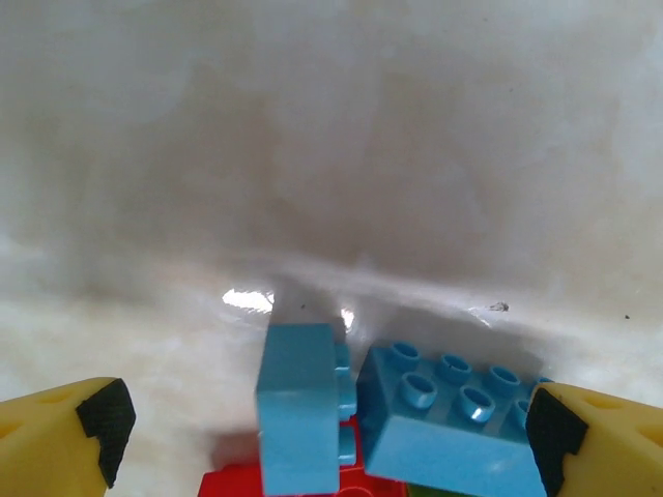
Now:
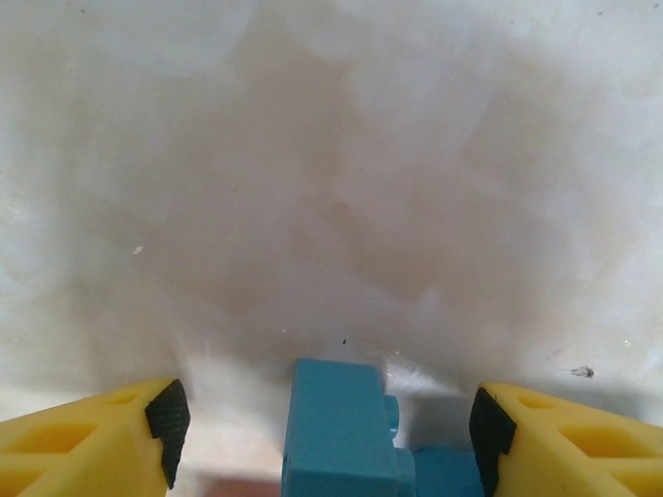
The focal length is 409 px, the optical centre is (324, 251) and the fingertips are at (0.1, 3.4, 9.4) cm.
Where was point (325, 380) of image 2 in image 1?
[288, 337]
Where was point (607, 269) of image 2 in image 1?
[498, 222]
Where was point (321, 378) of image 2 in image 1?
[285, 336]
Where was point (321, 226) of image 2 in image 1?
[269, 218]
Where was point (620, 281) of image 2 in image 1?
[510, 230]
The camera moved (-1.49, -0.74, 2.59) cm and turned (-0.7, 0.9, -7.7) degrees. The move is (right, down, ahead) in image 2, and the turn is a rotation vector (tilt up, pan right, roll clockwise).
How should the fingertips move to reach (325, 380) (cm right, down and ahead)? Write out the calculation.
Same point in image 1: (288, 337)
Lens distortion: small
Corrected for the turn = (288, 337) rotated by (0.7, -0.9, 7.7) degrees = (271, 326)
Parallax in x = 271 - 325 = -54 px
Pixels from centre = 271 - 324 = -53 px
Depth = (focal length · move right - pixels from centre · move ahead) / parallax = (409 · (-1.49) - (-53) · 2.59) / (-54) = (-609.41 - (-137.27)) / (-54) = -472.14 / (-54) = 8.7 cm
Right of the camera = (x - centre x) · depth / focal length = (325 - 324) · 8.7 / 409 = 0.0 cm
Down from the camera = (y - centre y) · depth / focal length = (380 - 251) · 8.7 / 409 = 2.7 cm
Offset = (right, down, depth) - fingertips = (0.0, 2.7, 8.7) - (0.1, 3.4, 9.4) = (-0.1, -0.7, -0.7) cm
Would closing now pinch that exact spot? yes
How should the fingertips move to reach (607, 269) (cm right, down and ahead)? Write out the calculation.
Same point in image 1: (498, 222)
Lens distortion: small
Corrected for the turn = (498, 222) rotated by (0.7, -0.9, 7.7) degrees = (493, 240)
Parallax in x = 493 - 607 = -114 px
Pixels from centre = 493 - 324 = 169 px
Depth = (focal length · move right - pixels from centre · move ahead) / parallax = (409 · (-1.49) - 169 · 2.59) / (-114) = (-609.41 - 437.71) / (-114) = -1047.12 / (-114) = 9.2 cm
Right of the camera = (x - centre x) · depth / focal length = (607 - 324) · 9.2 / 409 = 6.4 cm
Down from the camera = (y - centre y) · depth / focal length = (269 - 251) · 9.2 / 409 = 0.4 cm
Offset = (right, down, depth) - fingertips = (6.4, 0.4, 9.2) - (0.1, 3.4, 9.4) = (6.3, -3.0, -0.2) cm
Would closing now pinch that exact spot? no
